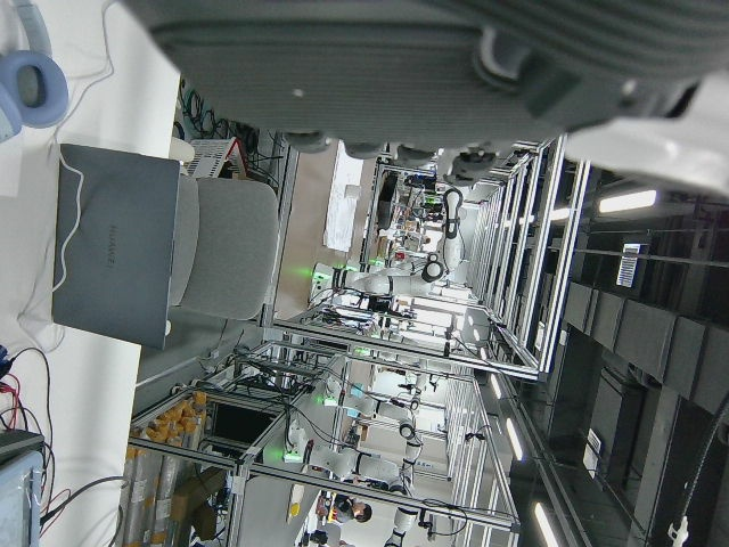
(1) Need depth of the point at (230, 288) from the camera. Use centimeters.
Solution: 125.9cm
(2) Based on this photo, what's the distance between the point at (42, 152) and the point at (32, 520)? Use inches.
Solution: 22.4in
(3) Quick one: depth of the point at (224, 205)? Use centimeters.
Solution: 125.5cm
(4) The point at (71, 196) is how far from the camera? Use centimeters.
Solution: 87.6cm
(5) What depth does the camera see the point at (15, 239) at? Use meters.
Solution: 0.817m
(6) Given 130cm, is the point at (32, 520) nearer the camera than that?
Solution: yes
